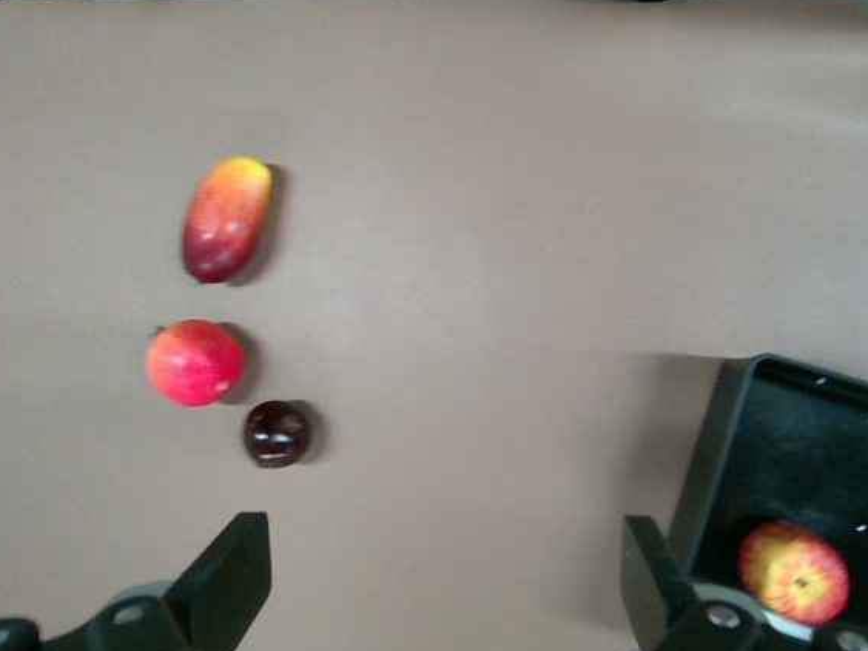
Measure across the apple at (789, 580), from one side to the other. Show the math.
Physical span ≈ 6.5 cm
Opposite edges: (774, 609), (814, 535)
Span in the image = √((814 − 774)² + (609 − 535)²) = 84 px
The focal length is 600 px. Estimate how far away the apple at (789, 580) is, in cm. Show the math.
Depth = focal length × physical span / span in the image = 600 × 6.5 / 84 = 46.4 cm
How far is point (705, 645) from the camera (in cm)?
9.6
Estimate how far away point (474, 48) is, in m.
0.545
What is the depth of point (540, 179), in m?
0.537
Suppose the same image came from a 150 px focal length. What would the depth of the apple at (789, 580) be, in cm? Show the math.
Depth = focal length × physical span / span in the image = 150 × 6.5 / 84 = 11.6 cm
